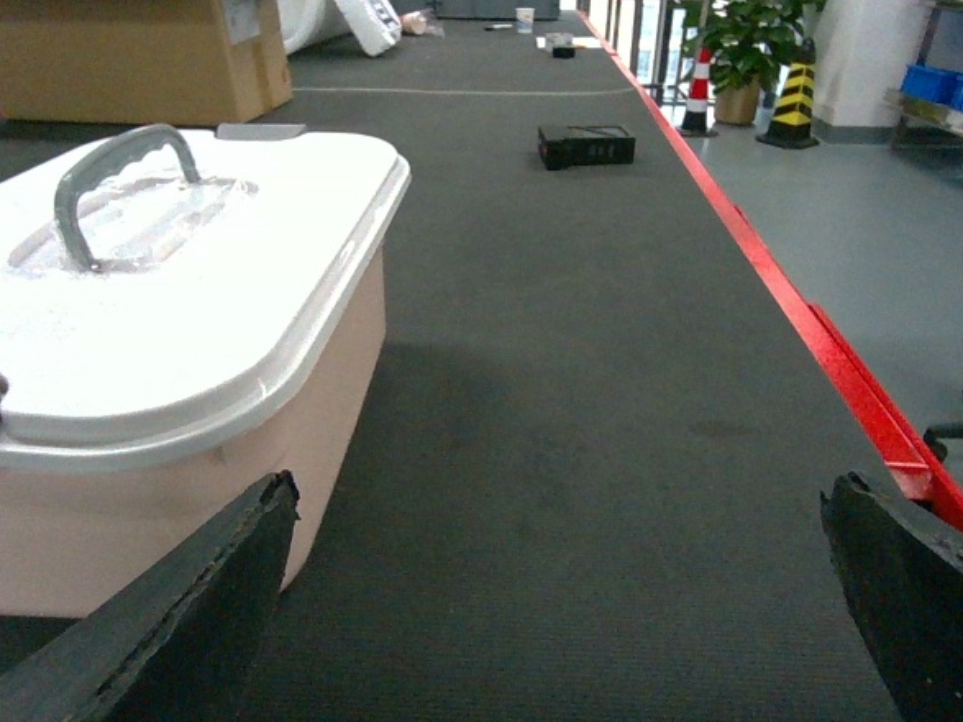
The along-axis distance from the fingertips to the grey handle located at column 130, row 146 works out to 10.5 inches.
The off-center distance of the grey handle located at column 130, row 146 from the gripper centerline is 8.1 inches to the left.
